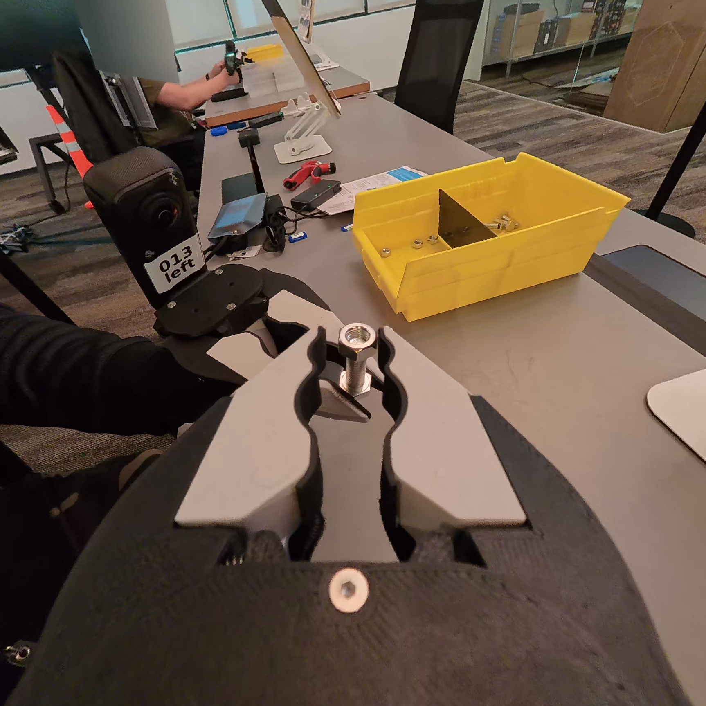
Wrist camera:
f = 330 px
- distant one of the surface at (696, 489), the surface at (675, 605): the surface at (696, 489)
- the surface at (183, 336) camera range: 8.0in
- camera-to-surface at (16, 340) distance: 11.8in
- farther of the surface at (233, 385) and the surface at (326, 478): the surface at (326, 478)
